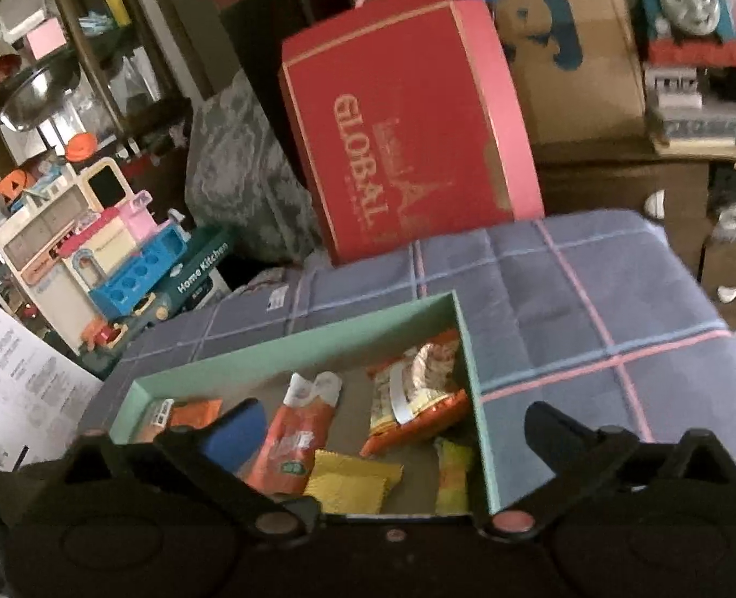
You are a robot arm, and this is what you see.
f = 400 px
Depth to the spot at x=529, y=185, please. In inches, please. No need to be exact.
20 in
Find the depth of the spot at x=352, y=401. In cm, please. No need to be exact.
35 cm
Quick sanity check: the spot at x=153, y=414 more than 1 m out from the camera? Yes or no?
no
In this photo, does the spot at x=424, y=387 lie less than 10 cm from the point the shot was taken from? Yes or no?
no
